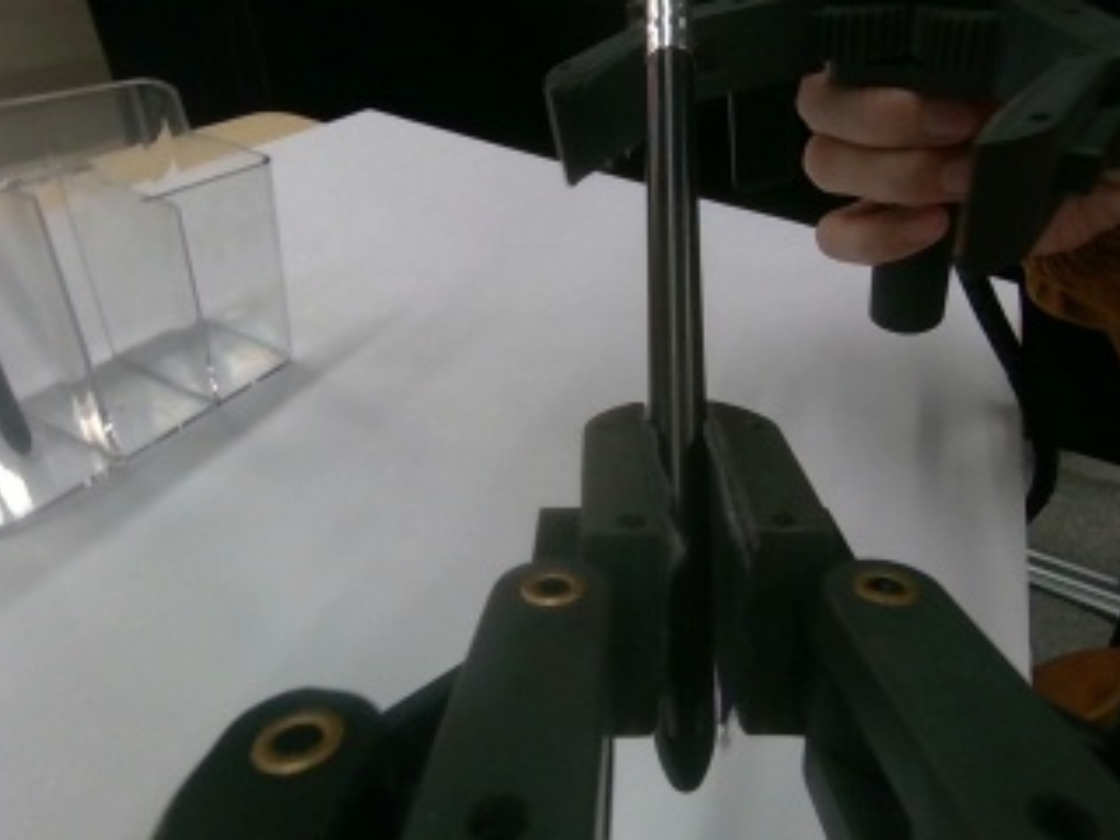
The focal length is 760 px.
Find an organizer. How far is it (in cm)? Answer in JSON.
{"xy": [75, 295], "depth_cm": 22.0}
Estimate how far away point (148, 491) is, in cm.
24.9
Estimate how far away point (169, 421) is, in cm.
26.9
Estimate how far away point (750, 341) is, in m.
0.383
